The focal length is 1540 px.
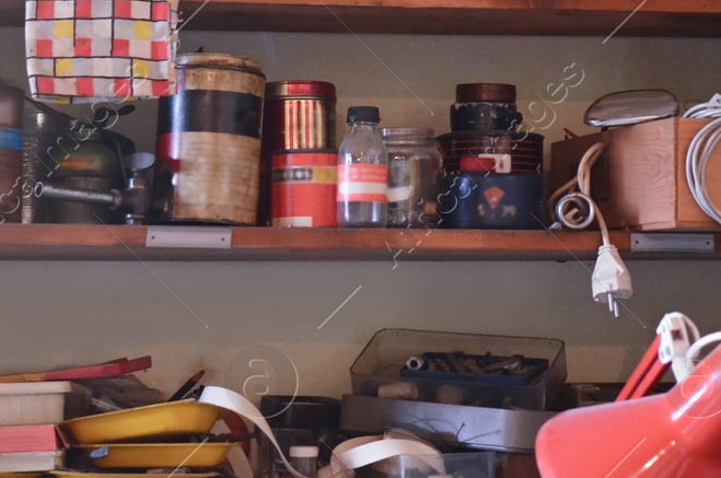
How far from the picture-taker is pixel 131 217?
2.52m

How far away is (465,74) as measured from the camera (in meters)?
2.88

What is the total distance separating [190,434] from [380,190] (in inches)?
19.3

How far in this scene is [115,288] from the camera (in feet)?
9.28

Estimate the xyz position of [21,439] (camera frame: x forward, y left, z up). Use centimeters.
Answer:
(248, 53, -31)

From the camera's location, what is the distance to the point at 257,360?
2.85 meters

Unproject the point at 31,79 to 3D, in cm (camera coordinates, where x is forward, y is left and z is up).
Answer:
(245, 51, 25)

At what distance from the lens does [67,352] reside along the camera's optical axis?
2814 mm

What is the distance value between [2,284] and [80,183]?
385mm

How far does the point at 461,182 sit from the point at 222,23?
555mm

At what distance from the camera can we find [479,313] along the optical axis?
2873 millimetres

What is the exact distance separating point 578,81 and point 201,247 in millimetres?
835

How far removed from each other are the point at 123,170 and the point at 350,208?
382mm

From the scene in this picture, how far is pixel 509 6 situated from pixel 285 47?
522mm

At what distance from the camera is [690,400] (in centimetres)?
153

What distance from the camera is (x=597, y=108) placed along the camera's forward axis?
99.6 inches

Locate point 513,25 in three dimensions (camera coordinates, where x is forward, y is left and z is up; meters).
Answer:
(2.75, -0.27, 0.38)

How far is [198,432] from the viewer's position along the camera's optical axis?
2.48m
